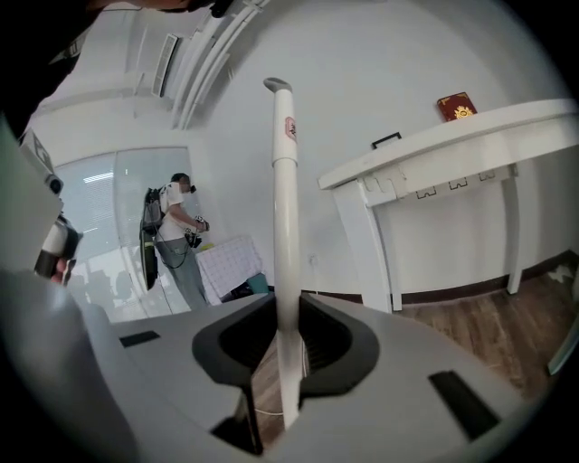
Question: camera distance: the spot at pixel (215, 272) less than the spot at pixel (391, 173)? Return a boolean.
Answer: false

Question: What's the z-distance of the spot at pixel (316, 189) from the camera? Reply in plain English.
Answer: As far as I can tell, the spot at pixel (316, 189) is 85.8 centimeters from the camera.

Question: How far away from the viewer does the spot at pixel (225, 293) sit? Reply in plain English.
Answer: The distance between the camera and the spot at pixel (225, 293) comes out to 117.4 centimeters.

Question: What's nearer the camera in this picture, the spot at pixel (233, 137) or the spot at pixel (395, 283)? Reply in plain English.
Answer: Between the spot at pixel (233, 137) and the spot at pixel (395, 283), the lens is nearest to the spot at pixel (395, 283).

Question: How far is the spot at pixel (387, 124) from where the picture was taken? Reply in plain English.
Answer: The distance from the camera to the spot at pixel (387, 124) is 49.5 centimeters.

